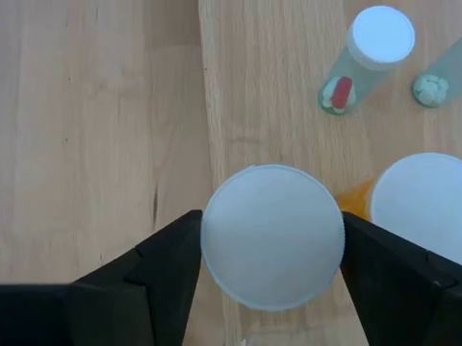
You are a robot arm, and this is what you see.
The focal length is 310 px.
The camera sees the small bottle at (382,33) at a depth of 0.127m.
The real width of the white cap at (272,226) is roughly 0.044m.
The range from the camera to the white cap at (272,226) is 0.097m.
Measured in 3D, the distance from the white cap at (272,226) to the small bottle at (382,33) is 0.094m.
